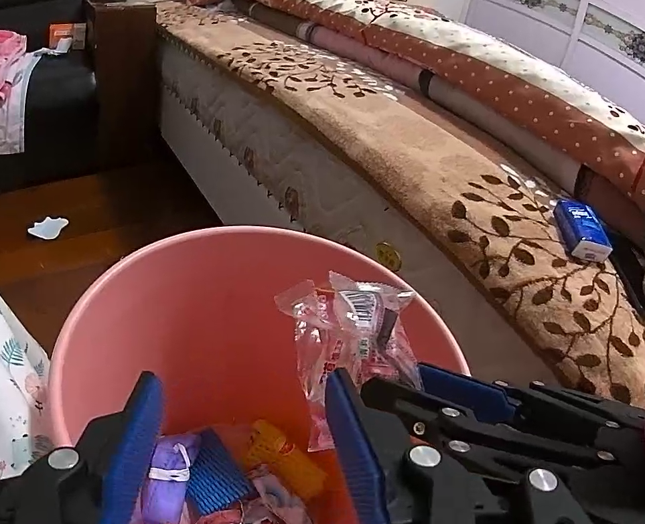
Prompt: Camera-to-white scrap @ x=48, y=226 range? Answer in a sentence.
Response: The white scrap @ x=48, y=226 has a depth from the camera of 92.7 centimetres.

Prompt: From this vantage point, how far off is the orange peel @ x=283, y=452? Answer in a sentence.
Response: The orange peel @ x=283, y=452 has a depth from the camera of 34.6 centimetres.

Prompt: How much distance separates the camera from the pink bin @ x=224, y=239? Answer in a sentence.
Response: In this image, the depth of the pink bin @ x=224, y=239 is roughly 26.6 centimetres.

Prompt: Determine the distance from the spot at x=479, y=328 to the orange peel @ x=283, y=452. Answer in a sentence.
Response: The distance from the spot at x=479, y=328 to the orange peel @ x=283, y=452 is 23.8 centimetres.

